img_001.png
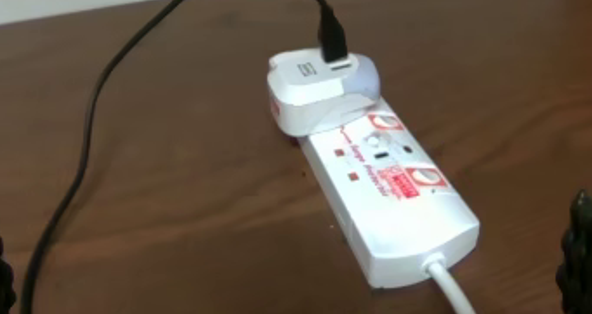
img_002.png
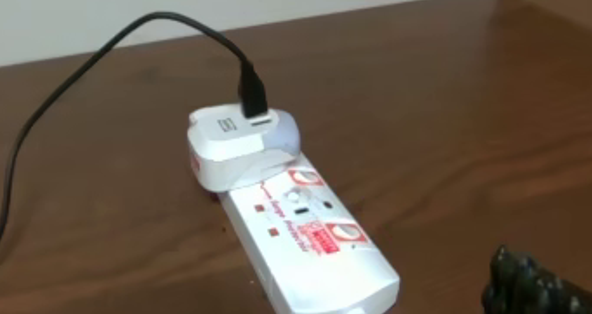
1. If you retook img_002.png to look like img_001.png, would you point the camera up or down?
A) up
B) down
B
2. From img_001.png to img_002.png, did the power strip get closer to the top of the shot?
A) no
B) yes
A
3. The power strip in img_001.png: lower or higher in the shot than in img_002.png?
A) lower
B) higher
B
